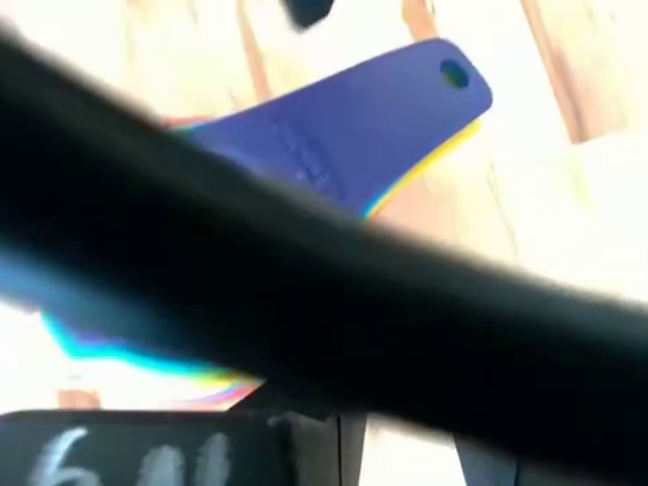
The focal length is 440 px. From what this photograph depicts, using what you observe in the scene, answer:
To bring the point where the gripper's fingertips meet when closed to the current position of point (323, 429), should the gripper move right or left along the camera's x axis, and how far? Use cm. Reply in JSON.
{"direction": "left", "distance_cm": 2.1}

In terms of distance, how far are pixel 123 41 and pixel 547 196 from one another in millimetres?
197

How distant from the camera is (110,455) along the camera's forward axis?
38 mm

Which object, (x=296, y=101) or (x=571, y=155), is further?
(x=571, y=155)

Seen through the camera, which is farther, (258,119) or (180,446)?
(258,119)

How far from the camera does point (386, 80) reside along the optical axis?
0.125m

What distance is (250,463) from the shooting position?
0.037 meters

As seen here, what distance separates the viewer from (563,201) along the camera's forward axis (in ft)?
0.608

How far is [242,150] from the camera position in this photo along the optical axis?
0.112 meters

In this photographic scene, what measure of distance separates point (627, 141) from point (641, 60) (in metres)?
0.044

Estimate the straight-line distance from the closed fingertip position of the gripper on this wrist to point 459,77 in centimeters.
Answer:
7.7

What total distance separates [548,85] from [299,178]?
14.9 cm

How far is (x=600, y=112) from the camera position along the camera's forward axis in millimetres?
192

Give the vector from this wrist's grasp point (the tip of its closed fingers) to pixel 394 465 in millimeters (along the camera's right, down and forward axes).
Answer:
(7, 68, 61)

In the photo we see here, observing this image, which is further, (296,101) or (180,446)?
(296,101)

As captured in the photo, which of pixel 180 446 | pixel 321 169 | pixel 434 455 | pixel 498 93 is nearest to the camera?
pixel 180 446

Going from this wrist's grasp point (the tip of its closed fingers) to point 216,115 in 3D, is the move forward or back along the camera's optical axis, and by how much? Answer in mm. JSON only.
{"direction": "forward", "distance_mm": 83}

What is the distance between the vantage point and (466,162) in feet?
0.617

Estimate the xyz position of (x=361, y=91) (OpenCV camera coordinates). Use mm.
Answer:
(11, -42, 122)

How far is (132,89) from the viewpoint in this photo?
0.633 feet

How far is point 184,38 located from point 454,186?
5.29 inches

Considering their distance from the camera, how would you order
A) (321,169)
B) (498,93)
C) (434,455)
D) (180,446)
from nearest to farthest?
(180,446)
(321,169)
(434,455)
(498,93)

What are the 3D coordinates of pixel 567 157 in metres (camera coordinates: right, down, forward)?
(0.111, -0.039, 0.189)

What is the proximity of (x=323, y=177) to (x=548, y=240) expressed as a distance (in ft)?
0.398

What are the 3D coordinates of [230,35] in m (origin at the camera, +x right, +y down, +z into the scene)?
(-0.041, -0.091, 0.197)

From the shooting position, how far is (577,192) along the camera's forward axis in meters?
0.186
